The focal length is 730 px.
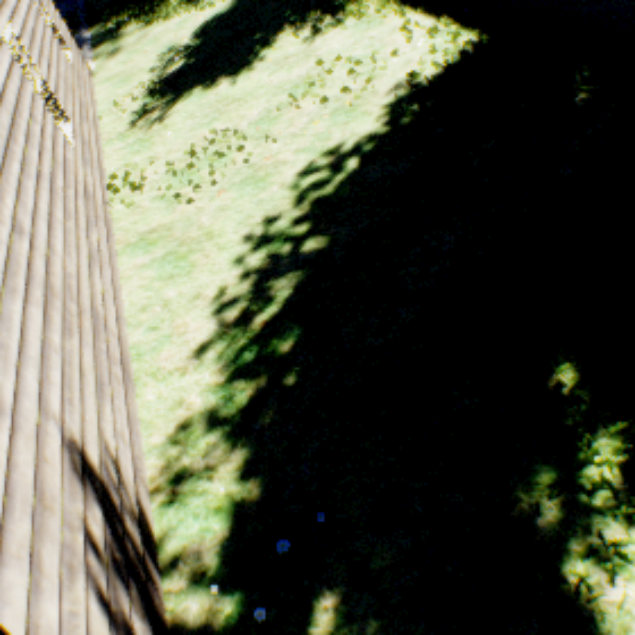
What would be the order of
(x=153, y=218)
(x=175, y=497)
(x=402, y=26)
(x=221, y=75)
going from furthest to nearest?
(x=221, y=75) > (x=402, y=26) > (x=153, y=218) > (x=175, y=497)

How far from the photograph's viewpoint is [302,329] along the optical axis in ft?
19.8

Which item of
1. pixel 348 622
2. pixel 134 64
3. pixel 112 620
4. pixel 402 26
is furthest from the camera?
pixel 134 64

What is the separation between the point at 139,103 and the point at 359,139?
237 inches

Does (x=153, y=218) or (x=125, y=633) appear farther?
(x=153, y=218)

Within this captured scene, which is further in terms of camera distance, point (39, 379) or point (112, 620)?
point (39, 379)

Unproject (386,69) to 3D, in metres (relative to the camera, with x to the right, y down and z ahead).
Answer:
(0.90, -3.29, 9.30)

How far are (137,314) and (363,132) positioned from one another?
330cm

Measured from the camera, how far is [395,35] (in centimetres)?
1009

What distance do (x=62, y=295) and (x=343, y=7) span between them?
27.8 feet

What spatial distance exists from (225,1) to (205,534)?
1410cm

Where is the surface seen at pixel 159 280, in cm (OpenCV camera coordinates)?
(-167, -41, 752)

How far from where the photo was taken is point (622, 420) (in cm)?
440

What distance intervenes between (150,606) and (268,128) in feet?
21.3

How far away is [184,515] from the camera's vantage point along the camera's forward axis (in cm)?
508

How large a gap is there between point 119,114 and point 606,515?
1086 cm

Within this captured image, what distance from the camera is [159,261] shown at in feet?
25.6

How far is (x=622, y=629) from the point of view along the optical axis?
366 centimetres

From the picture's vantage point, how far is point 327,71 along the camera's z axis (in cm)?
995

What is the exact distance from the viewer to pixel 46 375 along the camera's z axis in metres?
4.41

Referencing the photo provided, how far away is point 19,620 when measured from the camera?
297 cm

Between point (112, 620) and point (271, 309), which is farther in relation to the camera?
point (271, 309)

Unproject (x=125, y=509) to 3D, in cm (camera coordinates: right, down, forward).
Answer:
(-123, 118, 472)
